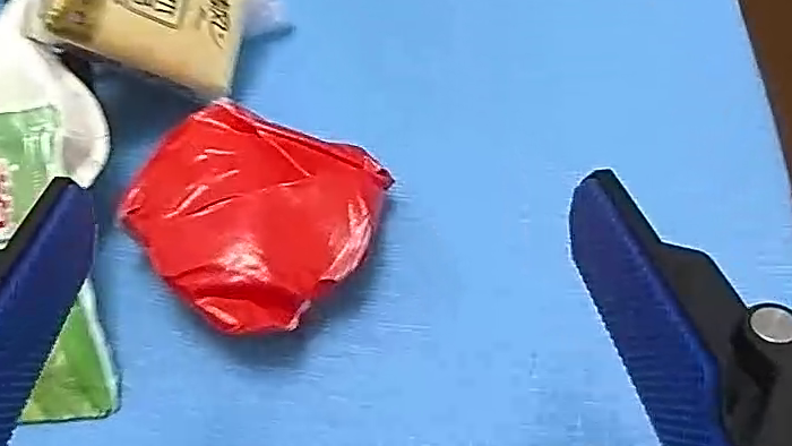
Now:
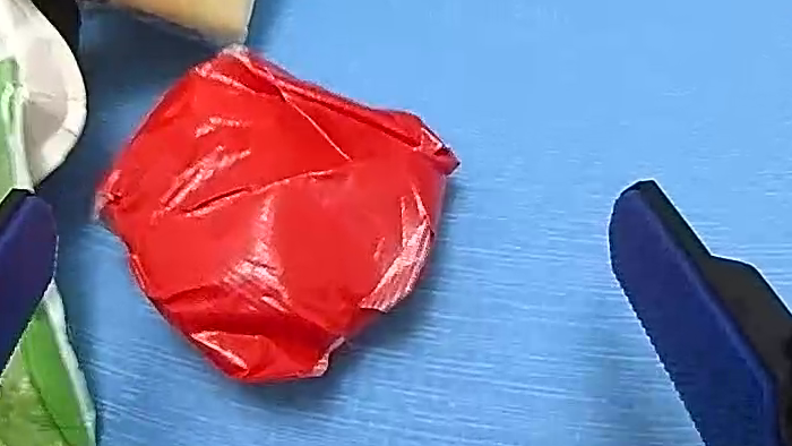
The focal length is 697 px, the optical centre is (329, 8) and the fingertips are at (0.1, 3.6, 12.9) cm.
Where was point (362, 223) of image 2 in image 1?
[321, 219]
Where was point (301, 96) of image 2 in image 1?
[273, 133]
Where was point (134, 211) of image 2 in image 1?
[148, 216]
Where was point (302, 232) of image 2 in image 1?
[277, 225]
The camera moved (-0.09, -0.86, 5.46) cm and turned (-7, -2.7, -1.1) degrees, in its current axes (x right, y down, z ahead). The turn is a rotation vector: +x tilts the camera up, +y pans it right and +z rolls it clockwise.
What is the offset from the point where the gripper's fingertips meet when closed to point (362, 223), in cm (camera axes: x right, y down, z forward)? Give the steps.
Match in image 1: (321, 219)
Lens distortion: small
Without the rotation = (321, 219) rotated by (7, 2.7, 1.1) degrees = (351, 129)
Parallax in y = 129 − 223 = -94 px
Pixels from centre = 129 − 8 = 121 px
Depth = (focal length × move down − pixels from centre × move ahead) / parallax = (697 × (-0.86) − 121 × 5.46) / (-94) = (-599.42 − 660.66) / (-94) = -1260.08 / (-94) = 13.4 cm
Right of the camera ≈ 0.7 cm
Down from the camera ≈ 4.3 cm
From the fingertips = (right, down, depth) − fingertips = (0.7, 4.3, 13.4) − (0.1, 3.6, 12.9) = (0.6, 0.7, 0.5) cm
Between the fingers? yes
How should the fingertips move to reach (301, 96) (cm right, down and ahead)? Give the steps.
Match in image 1: (273, 133)
Lens distortion: small
Without the rotation = (273, 133) rotated by (7, 2.7, 1.1) degrees = (305, 46)
Parallax in y = 46 − 96 = -50 px
Pixels from centre = 46 − 8 = 38 px
Depth = (focal length × move down − pixels from centre × move ahead) / parallax = (697 × (-0.86) − 38 × 5.46) / (-50) = (-599.42 − 207.48) / (-50) = -806.9 / (-50) = 16.1 cm
Right of the camera = (x − centre x) × depth / focal length = (301 − 329) × 16.1 / 697 = -0.6 cm
Down from the camera = (y − centre y) × depth / focal length = (96 − 8) × 16.1 / 697 = 2.0 cm
From the fingertips = (right, down, depth) − fingertips = (-0.6, 2.0, 16.1) − (0.1, 3.6, 12.9) = (-0.7, -1.6, 3.2) cm
Between the fingers? no
